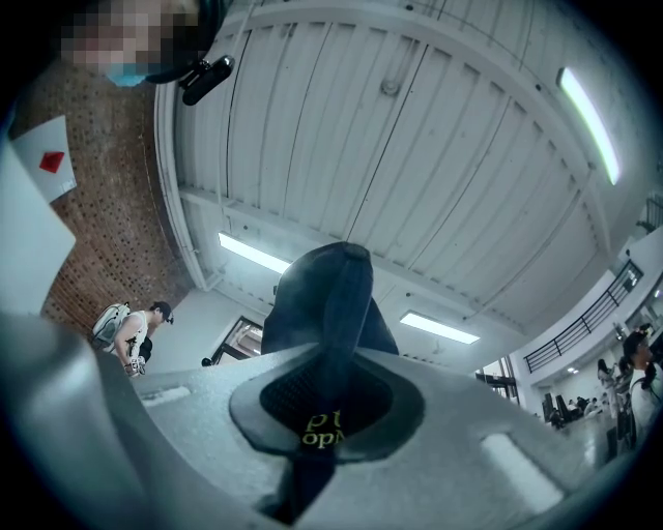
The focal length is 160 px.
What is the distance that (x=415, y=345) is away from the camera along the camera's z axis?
246.1 centimetres

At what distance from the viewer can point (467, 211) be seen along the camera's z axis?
105.9 cm

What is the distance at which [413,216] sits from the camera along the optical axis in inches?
48.98

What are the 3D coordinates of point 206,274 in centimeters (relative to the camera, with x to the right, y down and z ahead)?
(-263.3, 15.7, 273.6)

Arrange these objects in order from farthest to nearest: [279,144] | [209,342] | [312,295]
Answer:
[209,342]
[279,144]
[312,295]

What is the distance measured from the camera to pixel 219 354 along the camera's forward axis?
2.226 meters

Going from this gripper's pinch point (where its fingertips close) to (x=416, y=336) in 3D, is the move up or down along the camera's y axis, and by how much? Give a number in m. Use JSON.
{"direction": "down", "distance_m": 1.114}

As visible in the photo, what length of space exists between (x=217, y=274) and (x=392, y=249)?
3.232 metres

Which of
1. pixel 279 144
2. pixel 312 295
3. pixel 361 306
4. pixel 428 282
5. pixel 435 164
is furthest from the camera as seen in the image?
pixel 428 282

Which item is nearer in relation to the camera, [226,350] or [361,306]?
[361,306]

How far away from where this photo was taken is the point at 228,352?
2282 millimetres

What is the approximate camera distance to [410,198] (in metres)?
1.159

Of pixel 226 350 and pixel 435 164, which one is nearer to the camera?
pixel 435 164

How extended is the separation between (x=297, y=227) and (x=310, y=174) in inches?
20.77

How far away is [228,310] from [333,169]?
3.011m

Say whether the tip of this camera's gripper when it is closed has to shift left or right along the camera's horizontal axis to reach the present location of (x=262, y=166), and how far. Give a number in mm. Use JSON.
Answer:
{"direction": "left", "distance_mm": 676}

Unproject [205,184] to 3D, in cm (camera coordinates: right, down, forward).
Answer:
(-162.7, -105.7, 152.9)

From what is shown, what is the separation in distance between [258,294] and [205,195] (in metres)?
1.861

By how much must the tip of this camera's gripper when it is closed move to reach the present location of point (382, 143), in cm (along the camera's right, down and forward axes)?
(38.3, -99.1, 86.0)

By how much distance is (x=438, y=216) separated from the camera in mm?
1172

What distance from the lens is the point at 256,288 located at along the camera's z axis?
2603 millimetres

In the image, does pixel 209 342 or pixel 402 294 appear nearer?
pixel 402 294

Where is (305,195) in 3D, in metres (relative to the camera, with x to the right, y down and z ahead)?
(-0.263, -0.684, 1.386)

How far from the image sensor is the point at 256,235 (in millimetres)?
1841

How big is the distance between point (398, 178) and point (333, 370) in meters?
1.374

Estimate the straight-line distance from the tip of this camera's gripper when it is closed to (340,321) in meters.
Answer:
0.025

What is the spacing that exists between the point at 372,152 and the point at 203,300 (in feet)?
11.781
